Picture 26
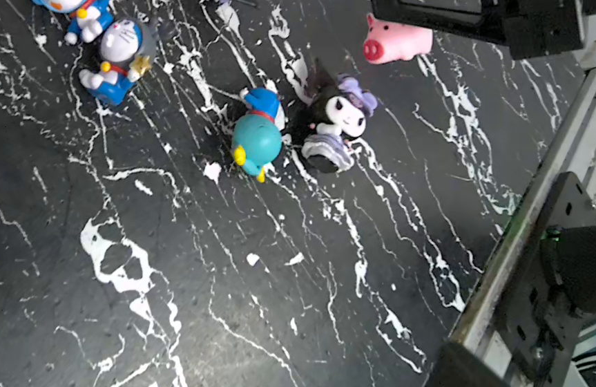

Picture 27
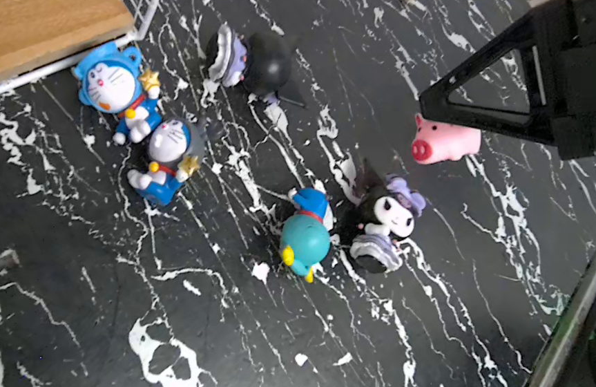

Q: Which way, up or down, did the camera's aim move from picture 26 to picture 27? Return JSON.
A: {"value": "up"}
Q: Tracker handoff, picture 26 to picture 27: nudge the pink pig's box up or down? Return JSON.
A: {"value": "down"}
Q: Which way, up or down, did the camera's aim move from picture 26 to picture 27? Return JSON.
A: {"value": "up"}
